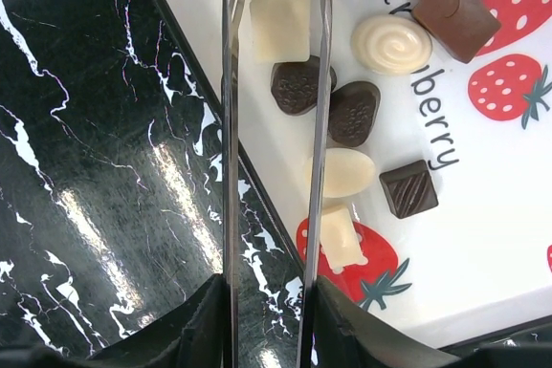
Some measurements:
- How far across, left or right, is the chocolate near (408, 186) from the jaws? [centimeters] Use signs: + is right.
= +7.6
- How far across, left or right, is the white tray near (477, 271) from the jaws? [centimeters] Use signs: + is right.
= +13.3
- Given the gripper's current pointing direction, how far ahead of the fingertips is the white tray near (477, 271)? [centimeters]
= 5.3
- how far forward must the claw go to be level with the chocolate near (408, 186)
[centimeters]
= 7.0
